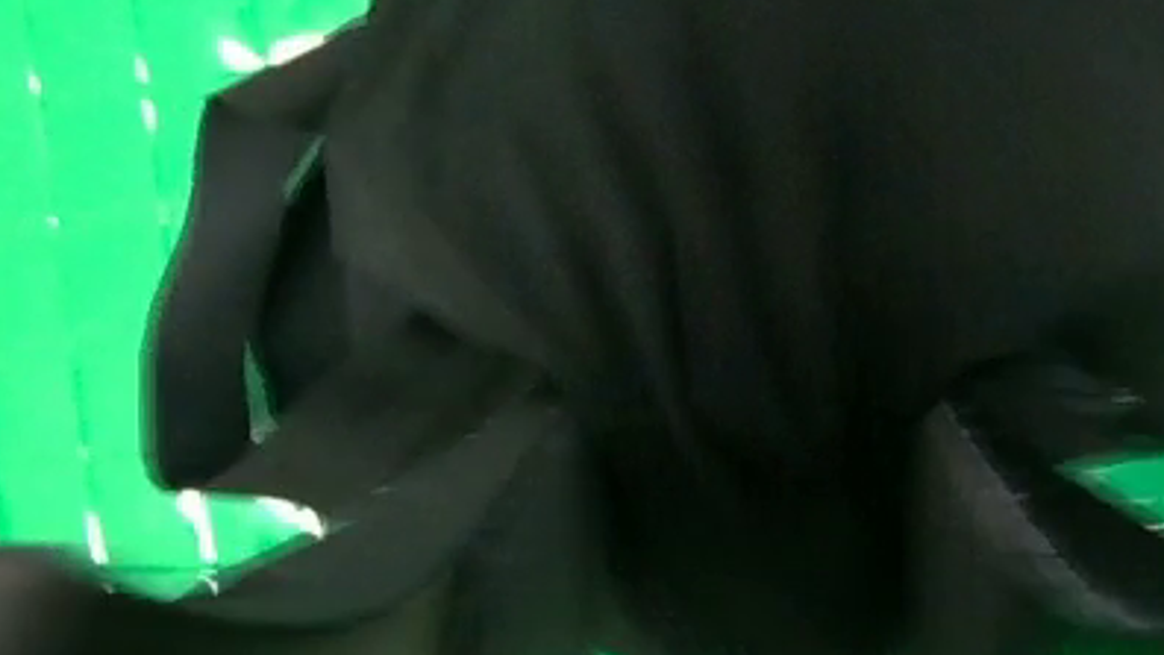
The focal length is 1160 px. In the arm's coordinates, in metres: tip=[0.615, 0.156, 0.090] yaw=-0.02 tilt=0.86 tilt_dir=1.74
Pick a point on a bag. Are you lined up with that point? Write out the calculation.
Bag: pixel (803, 142)
Going straight down, the gripper lands at: (747, 327)
Gap right in the picture ≈ 0.010 m
Gap up in the picture ≈ 0.023 m
Picture right, in the arm's axes = (cos(yaw), sin(yaw)) = (cos(-0.02), sin(-0.02)) = (1.000, -0.020)
Picture up, in the arm's axes = (-sin(yaw), cos(yaw)) = (0.020, 1.000)
Move = gap right * picture right + gap up * picture up = 0.010 * (1.000, -0.020) + 0.023 * (0.020, 1.000) = (0.010, 0.023) m
Target = tip + move = (0.615, 0.156) + (0.010, 0.023) = (0.625, 0.179) m
Length of the move = sqrt(0.010^2 + 0.023^2) = 0.025 m
Lined up (within 0.02 m)? 0.025 >= 0.02, so no
